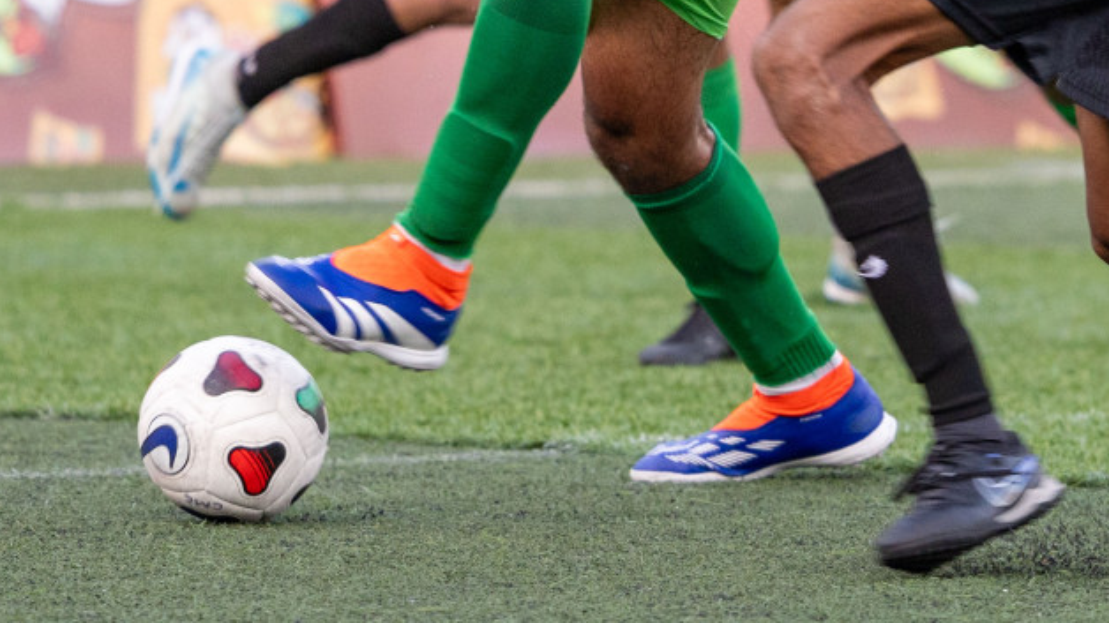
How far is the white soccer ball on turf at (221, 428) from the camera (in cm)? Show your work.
Endpoints: (137, 429), (328, 429)
Physical size ≈ 28.6 cm
Size in pixels = 328 - 137 = 191 px
Focal length ≈ 6300 px
Distance from the camera = focal length · physical size / size in pixels = 6300 · 28.6 / 191 = 943.4 cm
